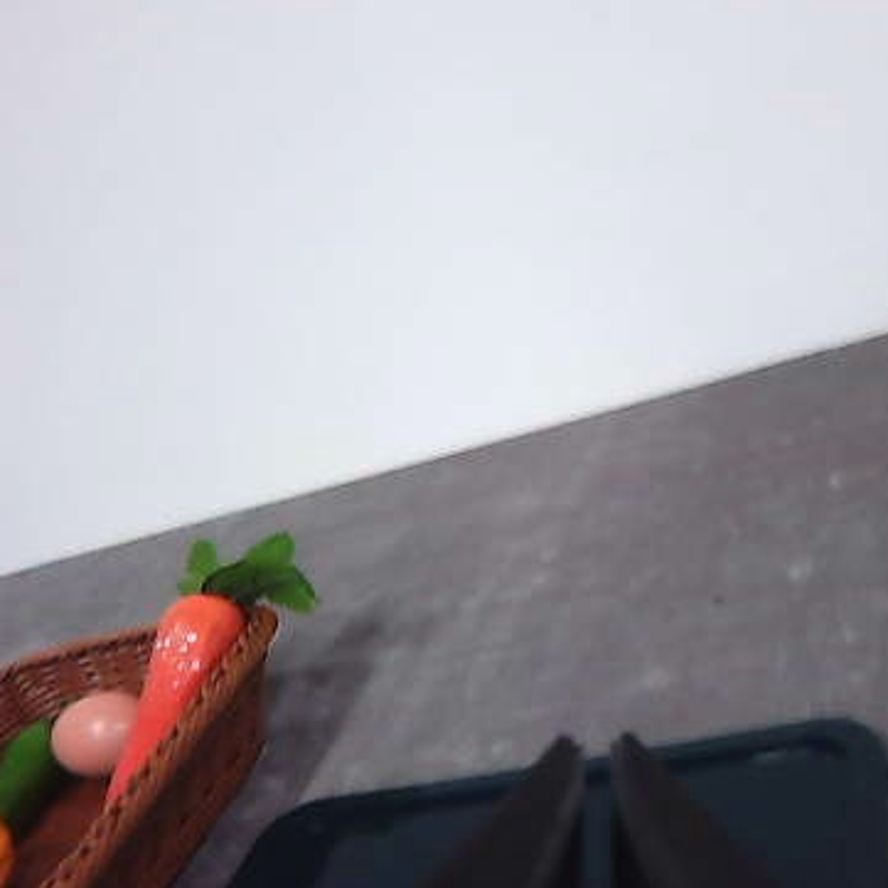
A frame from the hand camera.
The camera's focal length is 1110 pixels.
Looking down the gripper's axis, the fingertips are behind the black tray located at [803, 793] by 221 millimetres.
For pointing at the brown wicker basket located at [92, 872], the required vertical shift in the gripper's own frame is down.
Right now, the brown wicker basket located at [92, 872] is 365 millimetres from the gripper tips.
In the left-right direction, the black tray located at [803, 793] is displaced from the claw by 74 millimetres right.
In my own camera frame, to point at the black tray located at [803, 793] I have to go down.
